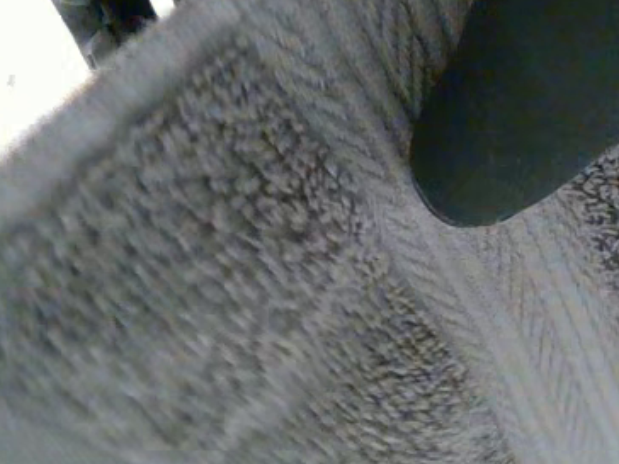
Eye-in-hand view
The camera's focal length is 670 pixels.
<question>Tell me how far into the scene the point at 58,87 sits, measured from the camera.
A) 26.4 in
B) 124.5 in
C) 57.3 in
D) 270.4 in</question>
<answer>A</answer>
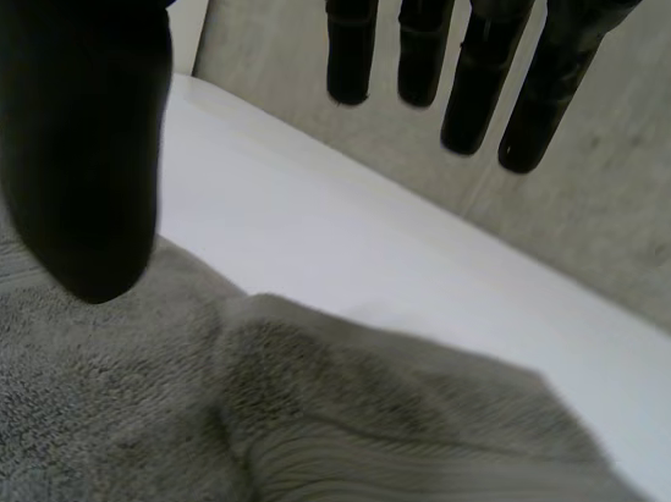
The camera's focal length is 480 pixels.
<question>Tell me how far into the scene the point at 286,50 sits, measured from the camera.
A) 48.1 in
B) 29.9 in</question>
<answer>B</answer>
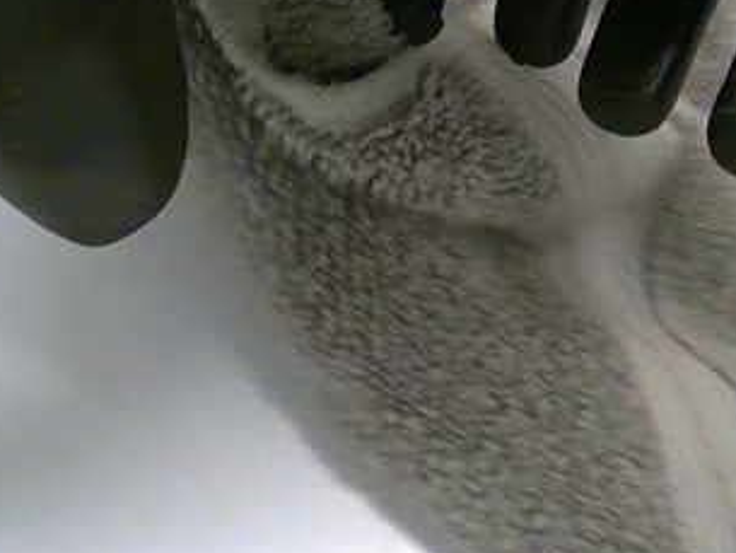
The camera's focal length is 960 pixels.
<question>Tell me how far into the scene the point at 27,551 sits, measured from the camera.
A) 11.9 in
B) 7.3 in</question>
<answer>B</answer>
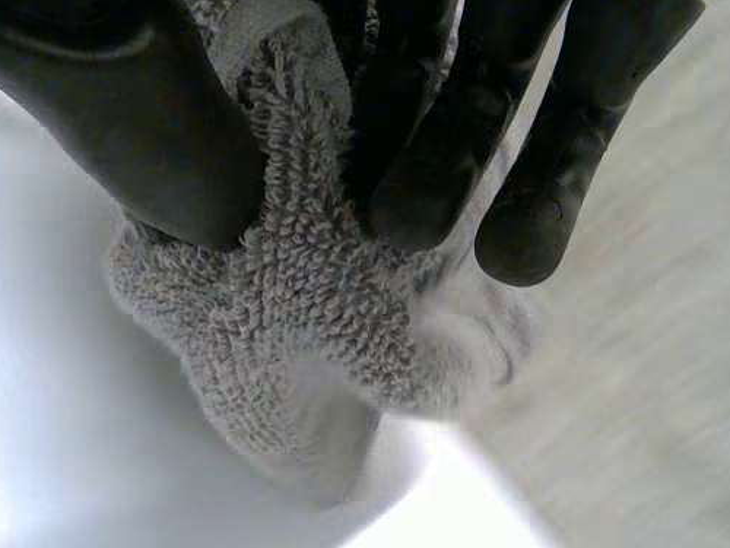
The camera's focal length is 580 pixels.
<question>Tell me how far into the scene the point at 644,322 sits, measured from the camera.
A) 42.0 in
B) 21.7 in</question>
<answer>B</answer>
